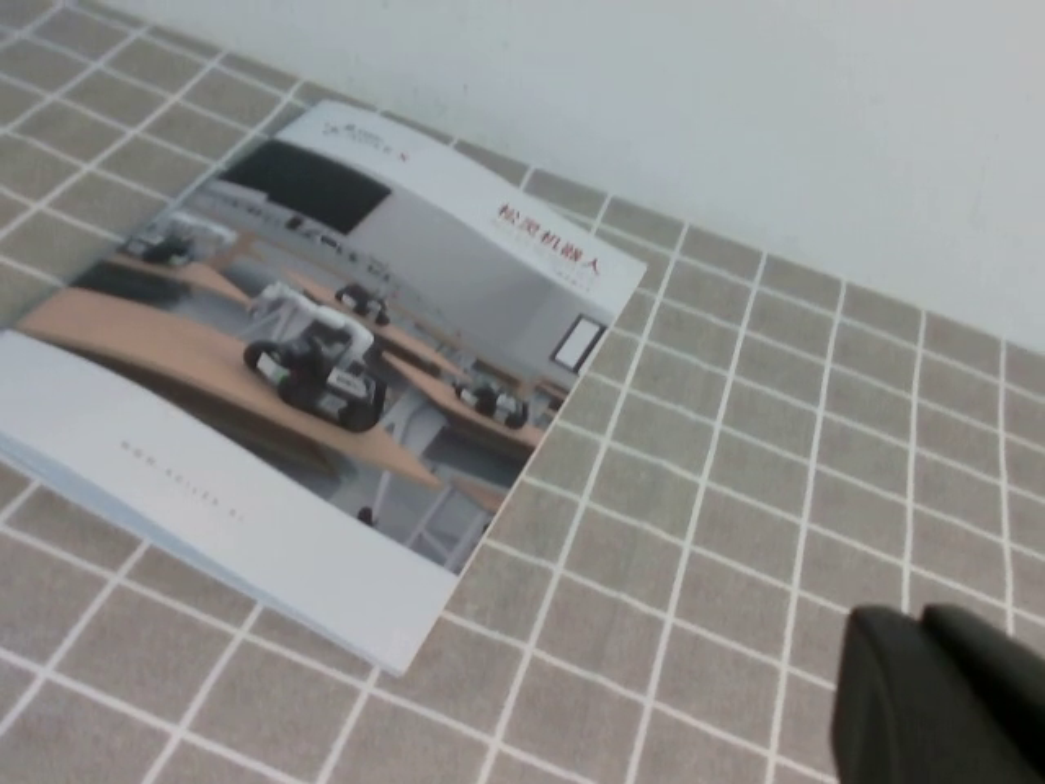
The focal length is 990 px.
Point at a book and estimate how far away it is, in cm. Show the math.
Position in the image: (306, 383)
Edges: (125, 242), (517, 478)
Span in the image = √((517 - 125)² + (478 - 242)²) = 458 px
Actual span ≈ 20.9 cm
Depth = focal length × actual span / span in the image = 990 × 20.9 / 458 = 45.2 cm
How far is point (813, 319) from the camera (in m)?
0.552
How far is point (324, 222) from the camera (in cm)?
49.1
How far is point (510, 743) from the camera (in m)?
0.344
